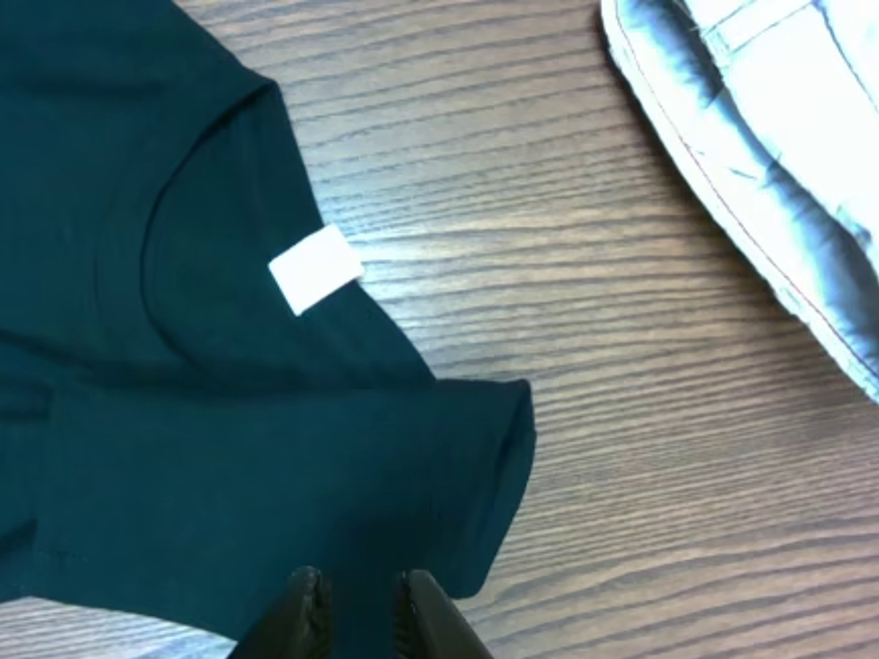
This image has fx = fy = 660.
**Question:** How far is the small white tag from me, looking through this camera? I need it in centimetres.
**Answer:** 29.8 cm

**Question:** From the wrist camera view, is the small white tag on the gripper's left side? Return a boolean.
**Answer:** true

